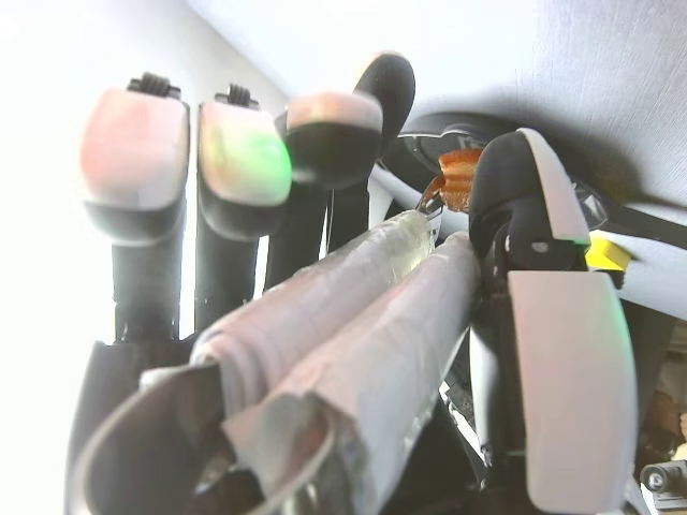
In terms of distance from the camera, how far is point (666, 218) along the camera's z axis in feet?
0.626

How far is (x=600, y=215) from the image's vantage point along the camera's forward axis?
195 mm

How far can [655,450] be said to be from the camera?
0.827 meters
